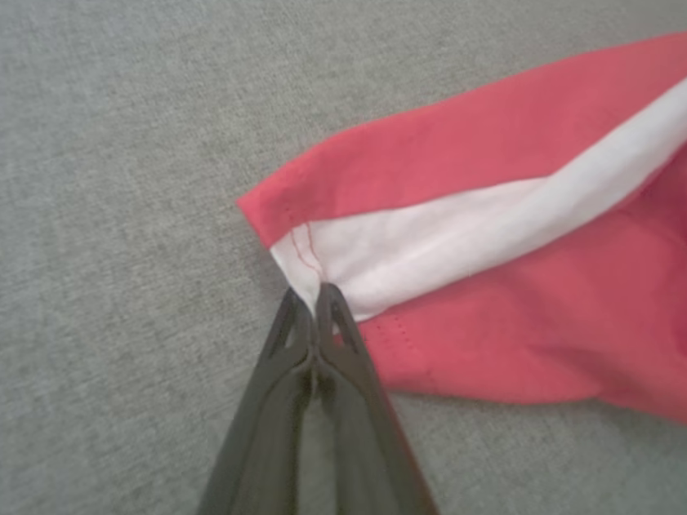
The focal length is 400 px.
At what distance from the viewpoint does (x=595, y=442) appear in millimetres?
120

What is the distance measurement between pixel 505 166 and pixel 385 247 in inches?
1.66

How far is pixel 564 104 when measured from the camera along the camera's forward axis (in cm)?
12.1

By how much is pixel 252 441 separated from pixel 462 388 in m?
0.065

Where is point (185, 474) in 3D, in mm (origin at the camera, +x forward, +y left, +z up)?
(85, 35, -49)

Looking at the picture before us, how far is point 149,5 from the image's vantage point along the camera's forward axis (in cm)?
13.4

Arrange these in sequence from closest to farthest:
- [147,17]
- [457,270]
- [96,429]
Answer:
[96,429] < [457,270] < [147,17]

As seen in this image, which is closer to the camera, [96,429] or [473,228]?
[96,429]

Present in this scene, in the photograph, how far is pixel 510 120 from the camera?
12.2 cm

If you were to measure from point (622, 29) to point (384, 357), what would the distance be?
216 mm

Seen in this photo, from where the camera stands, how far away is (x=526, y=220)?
0.106 m

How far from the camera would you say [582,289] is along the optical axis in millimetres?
109

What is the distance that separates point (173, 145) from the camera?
0.114 m

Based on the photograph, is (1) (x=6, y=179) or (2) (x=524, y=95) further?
(2) (x=524, y=95)

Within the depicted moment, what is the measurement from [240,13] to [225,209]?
0.270 feet

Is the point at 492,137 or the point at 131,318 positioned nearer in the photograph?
the point at 131,318

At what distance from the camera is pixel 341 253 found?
0.105m

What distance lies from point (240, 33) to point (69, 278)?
101 millimetres

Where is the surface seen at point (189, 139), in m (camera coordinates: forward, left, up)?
(0.116, 0.046, 0.035)

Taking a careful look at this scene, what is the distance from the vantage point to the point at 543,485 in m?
0.111

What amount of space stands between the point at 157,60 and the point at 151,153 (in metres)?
0.037

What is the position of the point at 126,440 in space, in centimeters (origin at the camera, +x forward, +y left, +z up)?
(8.4, 4.8, -4.1)

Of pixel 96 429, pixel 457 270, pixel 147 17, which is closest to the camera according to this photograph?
pixel 96 429
